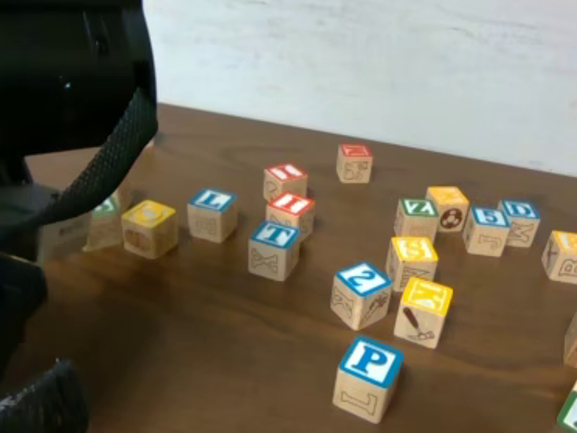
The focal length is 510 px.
Prompt: How far does the camera sit from pixel (219, 65)?
a: 24.6 inches
b: 13.2 inches
Response: a

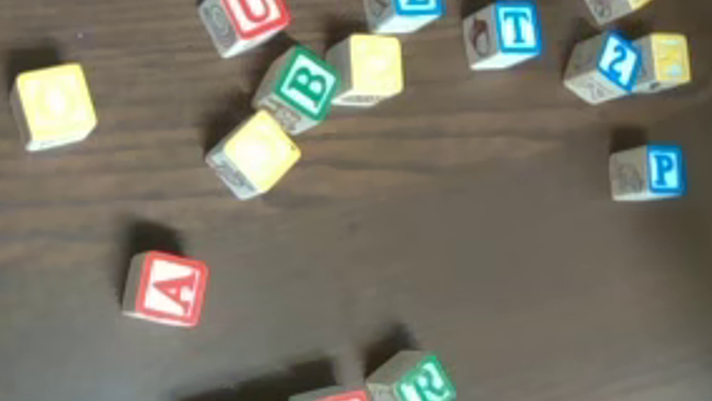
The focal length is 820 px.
Prompt: How far does the camera sit from pixel (256, 349)?
a: 16.3 inches
b: 35.2 inches
c: 7.6 inches
Response: a

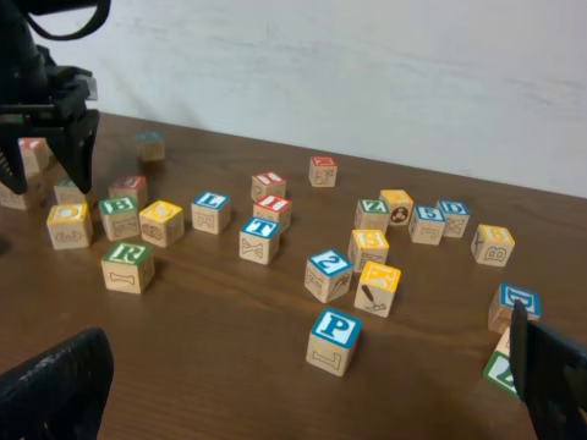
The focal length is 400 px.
Prompt: How far does the camera sit from pixel (144, 223)?
a: 15.0 inches
b: 8.7 inches
c: 25.8 inches
d: 44.3 inches
Response: a

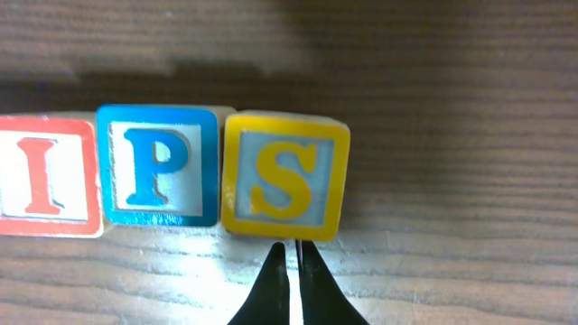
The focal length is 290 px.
Prompt: How far does the camera sit from pixel (74, 118)?
a: 2.7 inches
b: 1.5 inches
c: 0.8 inches
d: 5.1 inches
Response: a

